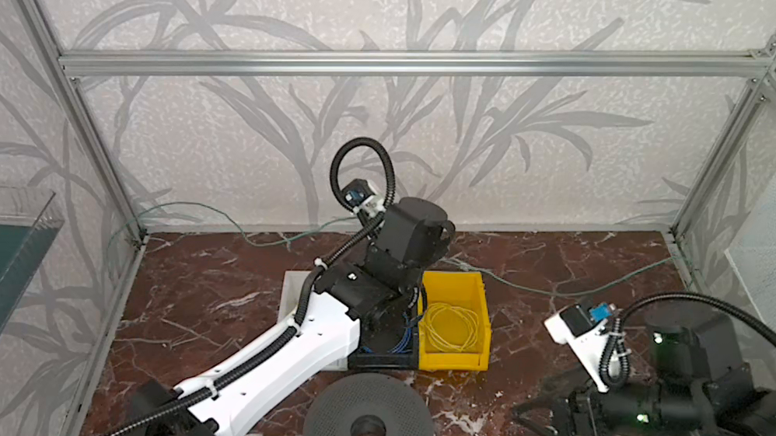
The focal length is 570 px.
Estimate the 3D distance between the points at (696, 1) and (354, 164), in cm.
64.4
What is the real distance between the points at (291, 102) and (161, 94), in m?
0.23
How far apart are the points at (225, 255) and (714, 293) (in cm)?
101.8
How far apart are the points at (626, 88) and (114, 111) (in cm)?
93.4
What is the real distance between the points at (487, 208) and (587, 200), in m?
0.21
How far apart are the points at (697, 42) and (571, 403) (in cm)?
74.4
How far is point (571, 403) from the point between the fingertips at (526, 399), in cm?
10.4
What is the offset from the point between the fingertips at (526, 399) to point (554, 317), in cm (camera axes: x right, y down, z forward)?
1.3, -10.0, -6.4
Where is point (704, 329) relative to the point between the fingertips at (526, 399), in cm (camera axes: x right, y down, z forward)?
10.4, -9.8, -18.3
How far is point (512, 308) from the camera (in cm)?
110.7
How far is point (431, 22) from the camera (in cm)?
94.0
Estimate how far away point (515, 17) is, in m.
0.93
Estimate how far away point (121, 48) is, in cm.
95.9
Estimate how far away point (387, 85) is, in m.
1.03
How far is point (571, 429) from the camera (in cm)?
57.2
